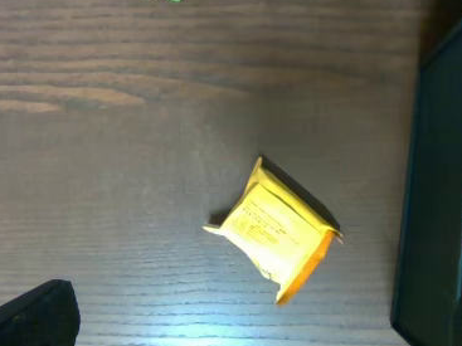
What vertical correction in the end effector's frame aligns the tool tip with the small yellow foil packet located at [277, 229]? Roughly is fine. 0.08 metres down.
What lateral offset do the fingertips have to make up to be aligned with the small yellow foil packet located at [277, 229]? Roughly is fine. 0.01 metres right.
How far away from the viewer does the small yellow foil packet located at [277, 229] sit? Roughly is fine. About 0.25 metres.
